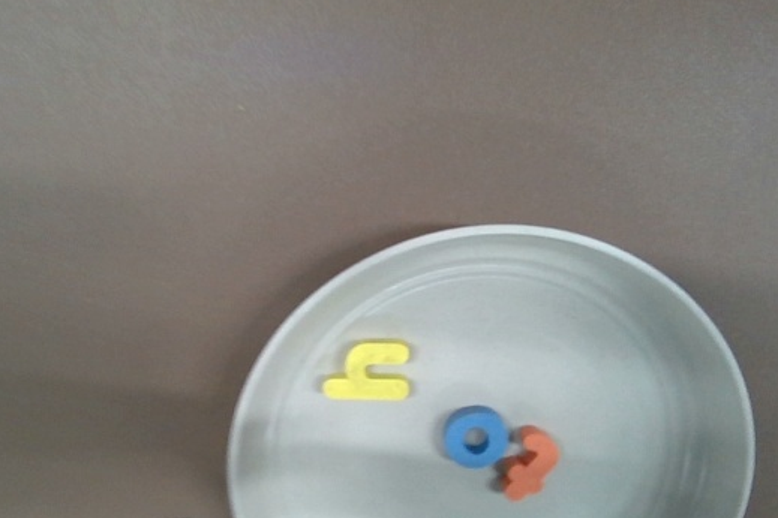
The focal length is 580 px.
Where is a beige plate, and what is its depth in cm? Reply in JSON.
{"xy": [652, 349], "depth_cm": 21.8}
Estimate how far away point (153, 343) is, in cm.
24.0
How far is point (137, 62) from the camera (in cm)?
20.9
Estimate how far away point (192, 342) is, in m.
0.239
